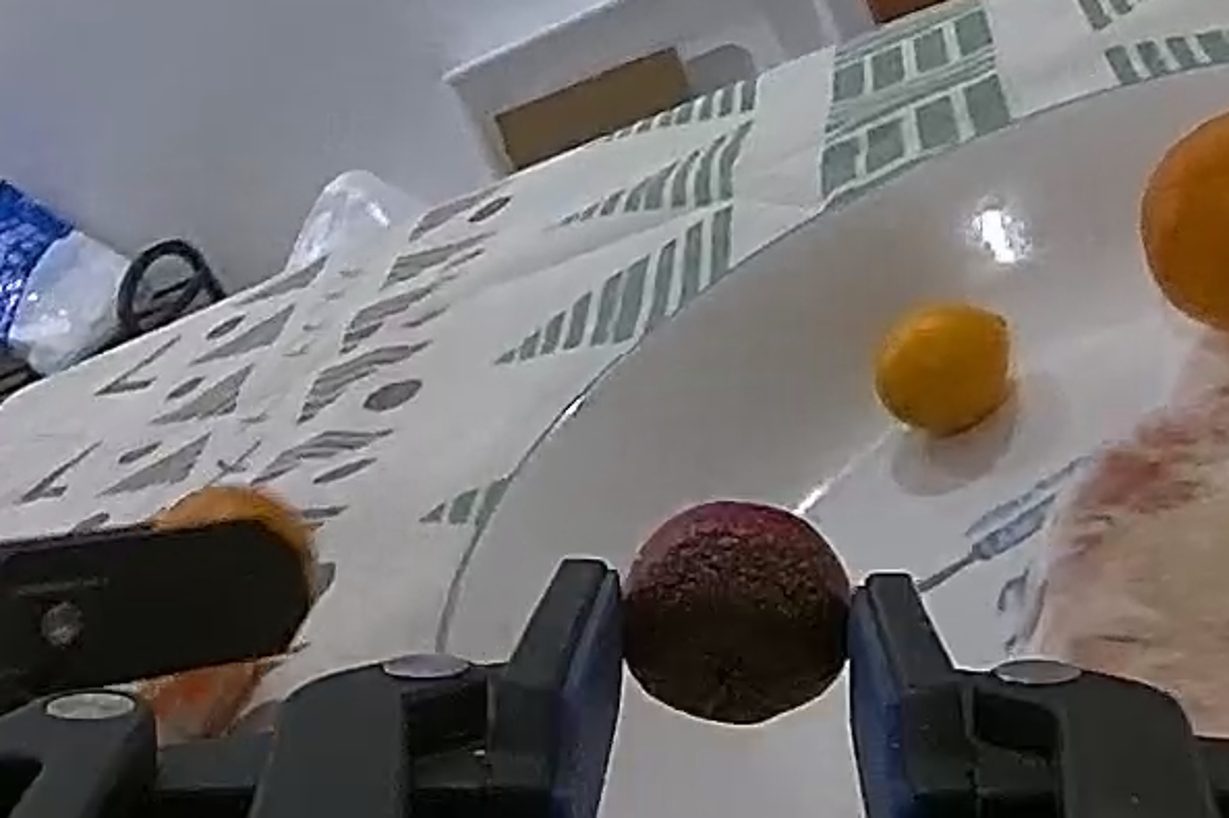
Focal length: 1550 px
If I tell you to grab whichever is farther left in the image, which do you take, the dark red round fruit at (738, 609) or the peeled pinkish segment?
the dark red round fruit
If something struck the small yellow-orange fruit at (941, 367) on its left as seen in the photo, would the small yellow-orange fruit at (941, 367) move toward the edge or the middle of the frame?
the edge
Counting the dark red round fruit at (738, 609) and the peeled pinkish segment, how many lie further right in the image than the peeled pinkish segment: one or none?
none
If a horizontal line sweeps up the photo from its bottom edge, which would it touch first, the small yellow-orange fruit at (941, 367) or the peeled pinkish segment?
the peeled pinkish segment
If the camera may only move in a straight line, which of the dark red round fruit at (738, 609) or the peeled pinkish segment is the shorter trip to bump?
the dark red round fruit
